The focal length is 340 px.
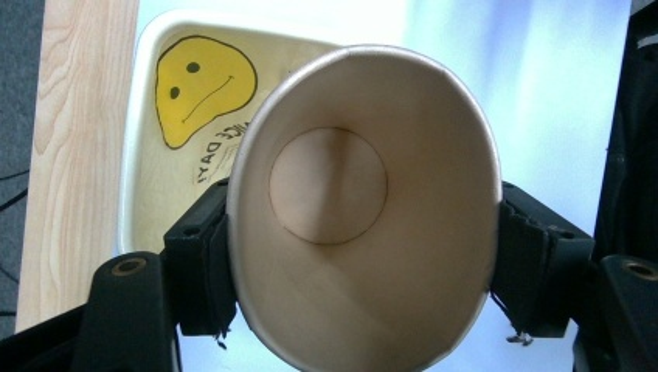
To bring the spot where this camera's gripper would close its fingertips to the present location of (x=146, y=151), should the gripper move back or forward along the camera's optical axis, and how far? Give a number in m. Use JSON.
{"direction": "forward", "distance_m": 0.083}

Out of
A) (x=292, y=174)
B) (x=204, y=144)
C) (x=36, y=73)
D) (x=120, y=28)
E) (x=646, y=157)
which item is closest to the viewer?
(x=292, y=174)

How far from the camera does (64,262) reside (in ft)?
1.117

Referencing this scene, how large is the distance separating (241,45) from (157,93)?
0.058m

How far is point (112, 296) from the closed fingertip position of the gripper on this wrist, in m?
0.074

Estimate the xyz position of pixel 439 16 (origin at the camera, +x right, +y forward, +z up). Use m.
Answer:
(0.115, 0.347, 0.176)

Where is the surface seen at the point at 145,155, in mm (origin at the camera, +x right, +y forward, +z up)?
(-107, 196, 18)

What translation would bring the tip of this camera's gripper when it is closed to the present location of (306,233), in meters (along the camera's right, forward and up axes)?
(-0.019, 0.032, -0.013)

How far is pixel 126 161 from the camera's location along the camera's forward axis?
0.183 meters

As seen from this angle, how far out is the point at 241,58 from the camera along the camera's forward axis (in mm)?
210

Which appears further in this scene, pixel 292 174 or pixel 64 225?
pixel 64 225

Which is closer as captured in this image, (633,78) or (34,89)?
(633,78)

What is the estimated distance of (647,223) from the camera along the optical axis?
0.360 m

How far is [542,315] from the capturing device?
6.8 centimetres

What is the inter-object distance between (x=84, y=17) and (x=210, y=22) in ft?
0.810

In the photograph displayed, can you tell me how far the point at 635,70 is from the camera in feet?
1.199

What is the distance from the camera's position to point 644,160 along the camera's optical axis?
0.364 m

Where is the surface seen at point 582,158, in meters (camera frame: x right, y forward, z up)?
(0.277, 0.365, 0.030)

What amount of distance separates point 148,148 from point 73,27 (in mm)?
244

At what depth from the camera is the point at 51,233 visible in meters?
0.339

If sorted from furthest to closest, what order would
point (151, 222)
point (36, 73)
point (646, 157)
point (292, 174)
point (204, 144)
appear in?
point (36, 73) → point (646, 157) → point (204, 144) → point (151, 222) → point (292, 174)

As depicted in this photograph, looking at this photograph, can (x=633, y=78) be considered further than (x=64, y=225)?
Yes

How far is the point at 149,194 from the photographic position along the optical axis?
0.207m

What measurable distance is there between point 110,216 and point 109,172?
0.045 meters

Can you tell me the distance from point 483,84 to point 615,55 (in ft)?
0.502

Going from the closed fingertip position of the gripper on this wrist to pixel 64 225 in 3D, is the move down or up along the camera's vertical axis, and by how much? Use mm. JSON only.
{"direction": "down", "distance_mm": 32}

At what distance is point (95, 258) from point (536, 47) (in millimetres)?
512
